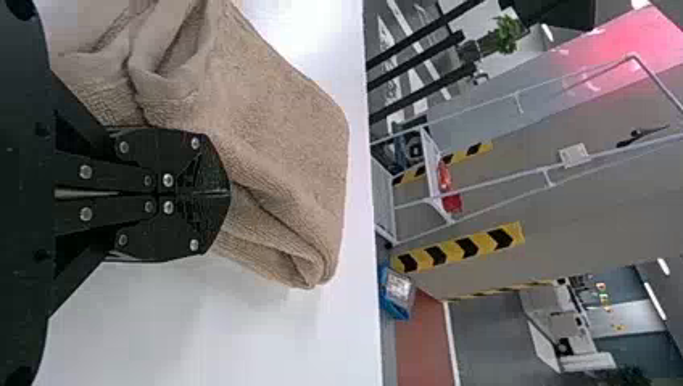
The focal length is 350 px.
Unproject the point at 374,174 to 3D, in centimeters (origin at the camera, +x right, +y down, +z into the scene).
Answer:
(18.2, -11.2, 230.5)

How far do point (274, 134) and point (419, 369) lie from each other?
2215 mm

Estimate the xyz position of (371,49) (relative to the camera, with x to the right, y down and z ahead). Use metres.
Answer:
(0.248, -1.440, 3.519)

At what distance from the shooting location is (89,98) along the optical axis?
15.4 centimetres

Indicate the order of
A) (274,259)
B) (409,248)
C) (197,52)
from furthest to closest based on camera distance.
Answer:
(409,248) → (274,259) → (197,52)

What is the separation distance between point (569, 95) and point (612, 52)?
0.407m

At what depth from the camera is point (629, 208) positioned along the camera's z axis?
1623mm

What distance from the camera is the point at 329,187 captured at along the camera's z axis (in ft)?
0.899

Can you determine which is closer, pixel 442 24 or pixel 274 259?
pixel 274 259

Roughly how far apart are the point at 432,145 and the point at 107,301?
215.9 centimetres

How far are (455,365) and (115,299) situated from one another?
285.5 cm

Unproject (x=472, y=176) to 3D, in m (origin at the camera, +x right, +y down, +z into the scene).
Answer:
(0.786, -0.097, 2.180)

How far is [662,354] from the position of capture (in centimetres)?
948.2

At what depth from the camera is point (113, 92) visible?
0.527ft

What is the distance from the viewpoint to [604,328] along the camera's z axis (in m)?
9.950

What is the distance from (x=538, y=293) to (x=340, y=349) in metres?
6.851

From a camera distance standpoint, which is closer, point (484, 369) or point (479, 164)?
point (479, 164)

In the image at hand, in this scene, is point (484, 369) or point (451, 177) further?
point (484, 369)

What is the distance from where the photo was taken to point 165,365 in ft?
0.570

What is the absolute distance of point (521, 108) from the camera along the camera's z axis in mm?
2205

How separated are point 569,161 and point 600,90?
2.093 feet

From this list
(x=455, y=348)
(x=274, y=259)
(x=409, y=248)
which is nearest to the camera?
(x=274, y=259)

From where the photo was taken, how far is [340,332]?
0.298 metres
